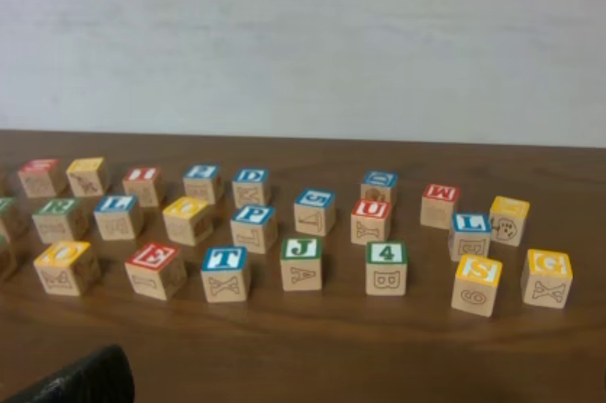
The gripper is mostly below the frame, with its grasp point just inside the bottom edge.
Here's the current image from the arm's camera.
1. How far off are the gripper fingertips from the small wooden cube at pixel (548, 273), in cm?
27.8 cm from the fingertips.
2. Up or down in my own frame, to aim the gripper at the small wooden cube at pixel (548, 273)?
It's down in the gripper's frame.
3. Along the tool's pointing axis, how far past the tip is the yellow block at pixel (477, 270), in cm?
22.0 cm in the pointing direction.
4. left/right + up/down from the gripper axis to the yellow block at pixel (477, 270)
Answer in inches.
Shift 3.3 in to the right and 4.3 in down.
